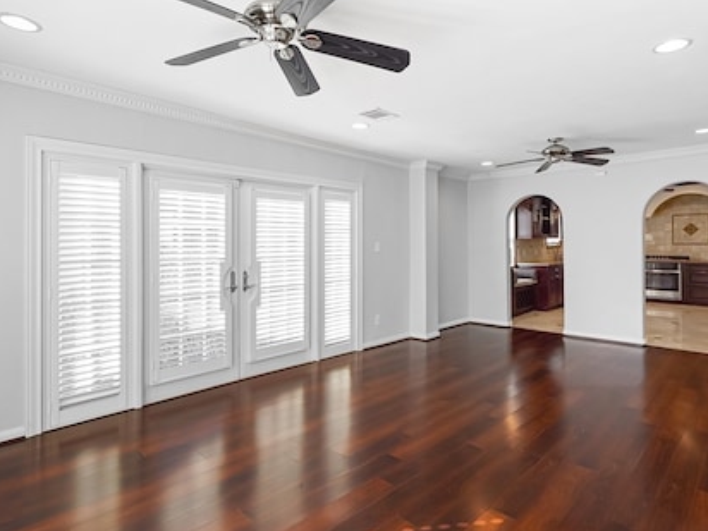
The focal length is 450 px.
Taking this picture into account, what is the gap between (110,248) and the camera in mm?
3653

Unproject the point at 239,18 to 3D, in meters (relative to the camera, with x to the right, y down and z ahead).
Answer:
(-0.47, -1.03, 1.83)

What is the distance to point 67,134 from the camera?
340 centimetres

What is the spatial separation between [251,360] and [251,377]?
0.17 m

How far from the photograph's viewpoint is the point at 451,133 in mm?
4579

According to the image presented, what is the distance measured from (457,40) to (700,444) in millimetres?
3076

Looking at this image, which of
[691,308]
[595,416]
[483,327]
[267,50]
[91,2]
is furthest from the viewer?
[691,308]

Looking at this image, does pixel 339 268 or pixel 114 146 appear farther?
pixel 339 268

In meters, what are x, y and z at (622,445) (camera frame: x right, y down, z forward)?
(1.81, 1.19, 3.04)

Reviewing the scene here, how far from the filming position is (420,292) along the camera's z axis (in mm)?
6338

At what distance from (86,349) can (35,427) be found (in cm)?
57

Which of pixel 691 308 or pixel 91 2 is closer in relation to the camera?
pixel 91 2

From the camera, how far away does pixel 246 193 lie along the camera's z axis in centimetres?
455

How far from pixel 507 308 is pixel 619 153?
9.32 ft

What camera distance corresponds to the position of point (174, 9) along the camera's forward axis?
224 centimetres

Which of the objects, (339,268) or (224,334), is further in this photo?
(339,268)

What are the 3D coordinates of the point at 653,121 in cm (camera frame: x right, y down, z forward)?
(283, -137, 402)

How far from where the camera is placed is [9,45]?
8.94 ft

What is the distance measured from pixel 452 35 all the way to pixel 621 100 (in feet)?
6.31

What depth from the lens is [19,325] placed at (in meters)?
3.28

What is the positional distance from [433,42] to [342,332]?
380 centimetres

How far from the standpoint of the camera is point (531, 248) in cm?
967

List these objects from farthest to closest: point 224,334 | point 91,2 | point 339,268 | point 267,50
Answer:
point 339,268, point 224,334, point 267,50, point 91,2
